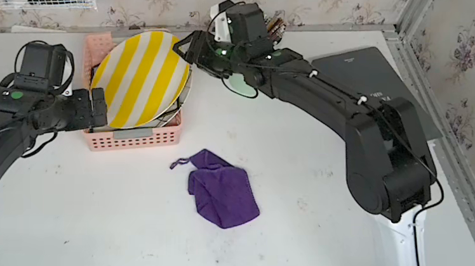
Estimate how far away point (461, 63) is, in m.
1.061
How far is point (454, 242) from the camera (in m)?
0.887
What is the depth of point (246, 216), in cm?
89.0
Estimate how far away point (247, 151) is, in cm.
99.6
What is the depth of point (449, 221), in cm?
90.5
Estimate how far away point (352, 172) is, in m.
0.588
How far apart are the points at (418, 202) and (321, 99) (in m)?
0.174
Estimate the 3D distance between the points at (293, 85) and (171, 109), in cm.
31.9
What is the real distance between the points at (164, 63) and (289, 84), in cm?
38.1
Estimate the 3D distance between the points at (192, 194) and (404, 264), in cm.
41.0
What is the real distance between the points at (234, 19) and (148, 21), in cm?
49.3
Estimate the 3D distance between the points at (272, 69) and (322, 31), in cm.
57.7
